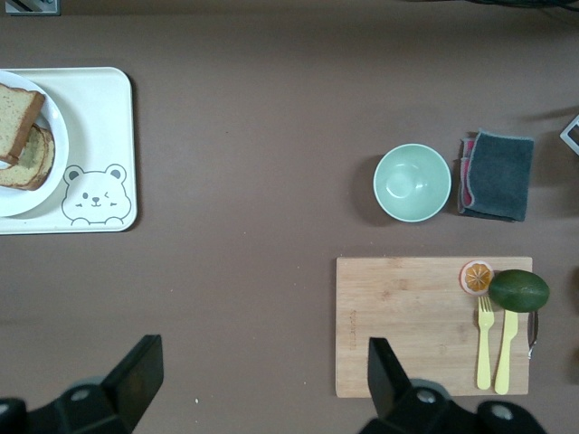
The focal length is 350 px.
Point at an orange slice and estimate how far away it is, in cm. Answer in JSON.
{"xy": [477, 275], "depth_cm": 57.6}
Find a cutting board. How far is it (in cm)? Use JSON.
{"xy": [411, 302], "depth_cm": 58.2}
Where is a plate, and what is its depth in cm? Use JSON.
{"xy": [16, 201], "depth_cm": 57.4}
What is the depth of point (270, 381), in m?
0.599
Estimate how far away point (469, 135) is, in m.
0.584
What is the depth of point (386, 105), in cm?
58.0
